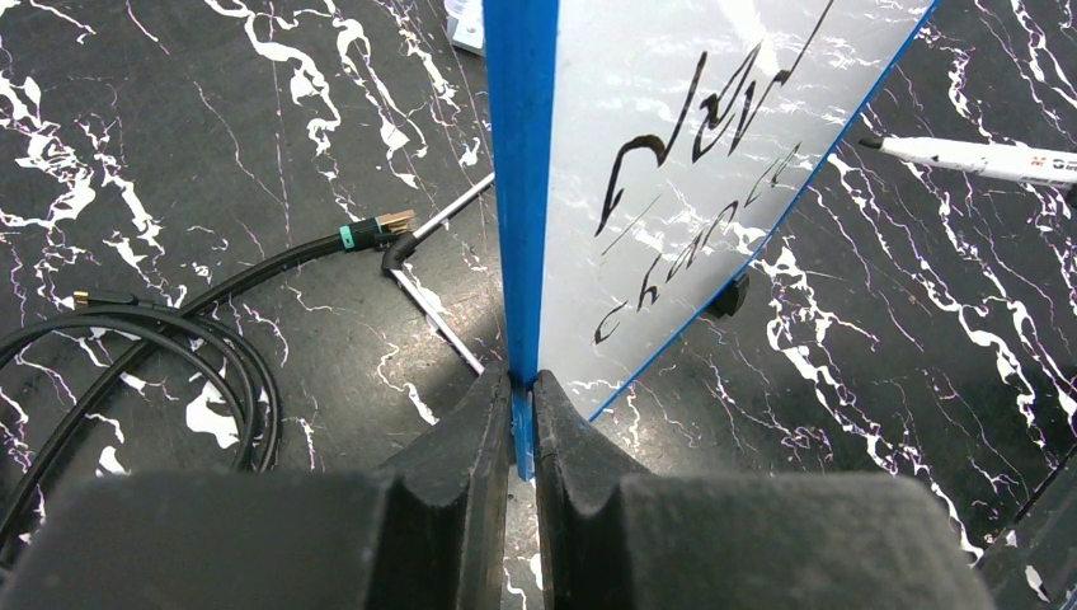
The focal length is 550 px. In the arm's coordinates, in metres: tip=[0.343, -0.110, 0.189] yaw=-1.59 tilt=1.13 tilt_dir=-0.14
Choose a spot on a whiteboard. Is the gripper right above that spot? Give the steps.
Whiteboard: at (711, 89)
Spot straight below the gripper: (519, 375)
Error right in the picture ≈ 0.018 m
Error up in the picture ≈ 0.042 m
Picture right, in the arm's axes = (cos(yaw), sin(yaw)) = (cos(-1.59), sin(-1.59)) = (-0.019, -1.000)
Picture up, in the arm's axes = (-sin(yaw), cos(yaw)) = (1.000, -0.019)
Move = error right × picture right + error up × picture up = 0.018 × (-0.019, -1.000) + 0.042 × (1.000, -0.019) = (0.042, -0.019) m
Target = tip + move = (0.343, -0.110) + (0.042, -0.019) = (0.385, -0.129) m
Distance to move = √(0.042² + (-0.019)²) = 0.046 m
Lined up (within 0.02 m)? 0.046 ≥ 0.02, so no
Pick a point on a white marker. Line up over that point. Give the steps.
White marker: at (1015, 164)
Spot straight below the gripper: (519, 375)
Error right in the picture ≈ 0.148 m
Error up in the picture ≈ 0.064 m
Picture right, in the arm's axes = (cos(yaw), sin(yaw)) = (cos(-1.59), sin(-1.59)) = (-0.019, -1.000)
Picture up, in the arm's axes = (-sin(yaw), cos(yaw)) = (1.000, -0.019)
Move = error right × picture right + error up × picture up = 0.148 × (-0.019, -1.000) + 0.064 × (1.000, -0.019) = (0.061, -0.149) m
Target = tip + move = (0.343, -0.110) + (0.061, -0.149) = (0.404, -0.259) m
Distance to move = √(0.061² + (-0.149)²) = 0.161 m
Lined up before moving (within 0.02 m)? 0.161 ≥ 0.02, so no
